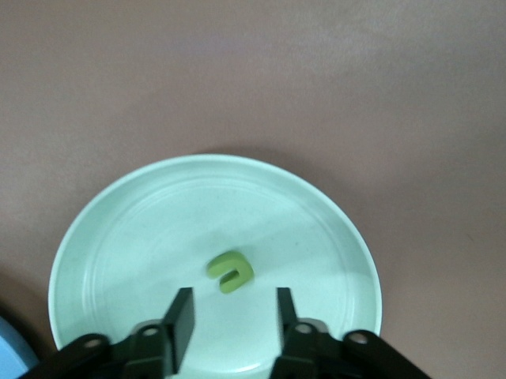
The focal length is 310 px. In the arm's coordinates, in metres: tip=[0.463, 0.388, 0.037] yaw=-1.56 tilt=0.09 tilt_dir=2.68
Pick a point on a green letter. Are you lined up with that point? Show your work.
Green letter: at (231, 271)
Where the gripper would land: (237, 281)
Error right in the picture ≈ -0.005 m
Error up in the picture ≈ 0.003 m
Picture right, in the arm's axes = (cos(yaw), sin(yaw)) = (cos(-1.56), sin(-1.56)) = (0.011, -1.000)
Picture up, in the arm's axes = (-sin(yaw), cos(yaw)) = (1.000, 0.011)
Move = error right × picture right + error up × picture up = -0.005 × (0.011, -1.000) + 0.003 × (1.000, 0.011) = (0.003, 0.005) m
Goal = tip + move = (0.463, 0.388) + (0.003, 0.005) = (0.466, 0.393) m
Distance to move = √(0.003² + 0.005²) = 0.006 m
Lined up (within 0.02 m)? 0.006 < 0.02, so yes
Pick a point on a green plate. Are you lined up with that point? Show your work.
Green plate: at (118, 253)
Where the gripper would land: (237, 281)
Error right in the picture ≈ -0.076 m
Error up in the picture ≈ 0.015 m
Picture right, in the arm's axes = (cos(yaw), sin(yaw)) = (cos(-1.56), sin(-1.56)) = (0.011, -1.000)
Picture up, in the arm's axes = (-sin(yaw), cos(yaw)) = (1.000, 0.011)
Move = error right × picture right + error up × picture up = -0.076 × (0.011, -1.000) + 0.015 × (1.000, 0.011) = (0.014, 0.076) m
Goal = tip + move = (0.463, 0.388) + (0.014, 0.076) = (0.477, 0.464) m
Distance to move = √(0.014² + 0.076²) = 0.077 m
Lined up (within 0.02 m)? 0.077 ≥ 0.02, so no
